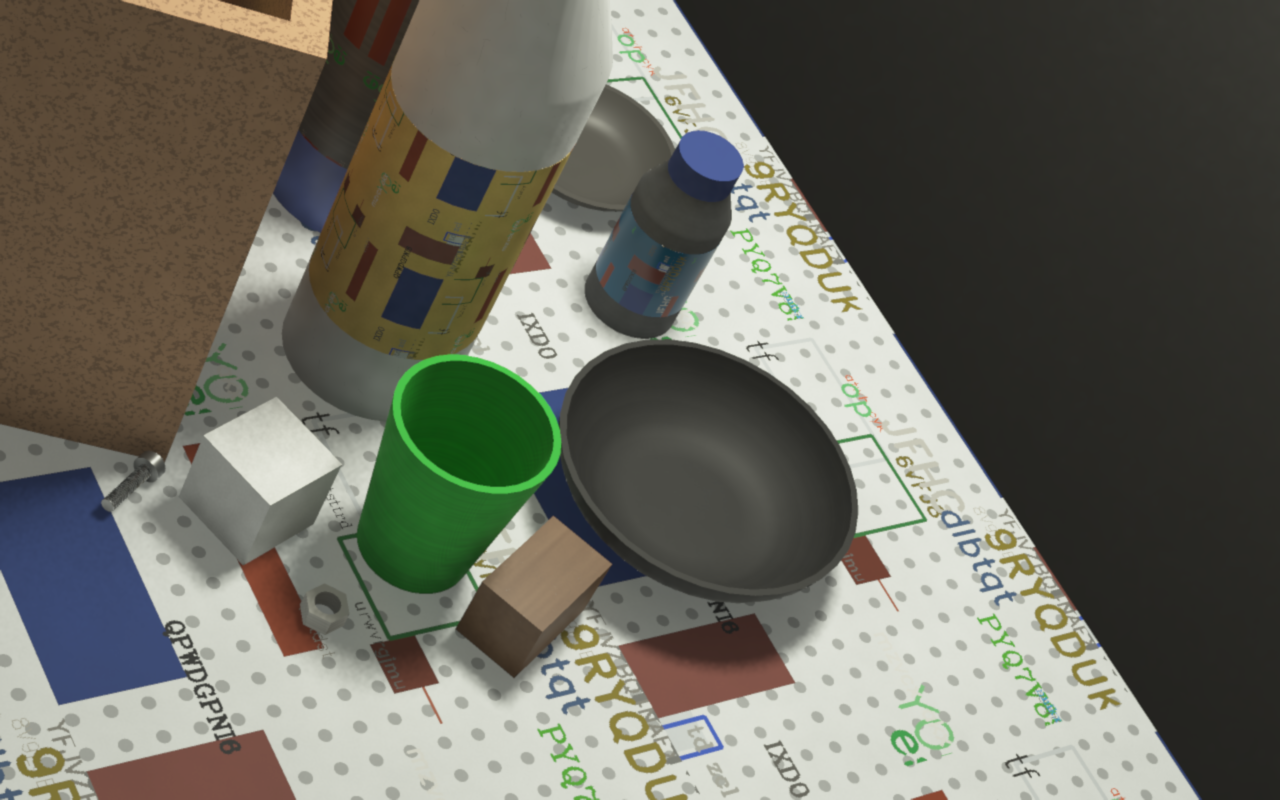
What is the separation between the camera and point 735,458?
113.8 centimetres

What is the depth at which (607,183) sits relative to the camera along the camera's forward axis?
1.226m

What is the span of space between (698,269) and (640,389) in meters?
0.061

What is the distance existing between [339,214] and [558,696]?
20.8cm

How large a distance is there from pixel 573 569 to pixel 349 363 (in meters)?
0.127

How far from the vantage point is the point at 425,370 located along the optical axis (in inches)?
39.42

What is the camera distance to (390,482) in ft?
3.251

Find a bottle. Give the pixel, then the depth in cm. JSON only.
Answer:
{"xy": [665, 237], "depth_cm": 112.8}

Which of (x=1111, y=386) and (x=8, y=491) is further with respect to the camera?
(x=1111, y=386)

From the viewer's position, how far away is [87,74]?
87.8 centimetres

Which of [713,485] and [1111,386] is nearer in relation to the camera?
[713,485]

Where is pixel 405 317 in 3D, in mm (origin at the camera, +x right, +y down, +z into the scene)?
(-93, -33, 1036)

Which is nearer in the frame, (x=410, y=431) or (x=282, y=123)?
(x=282, y=123)

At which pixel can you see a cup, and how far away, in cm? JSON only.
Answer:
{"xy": [469, 441], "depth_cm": 103.5}

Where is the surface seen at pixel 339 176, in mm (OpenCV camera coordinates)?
(-128, -95, 1115)

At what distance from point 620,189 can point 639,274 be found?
93 mm

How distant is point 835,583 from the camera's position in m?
1.120

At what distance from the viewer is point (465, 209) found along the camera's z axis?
0.993 m

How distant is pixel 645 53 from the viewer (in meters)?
1.308
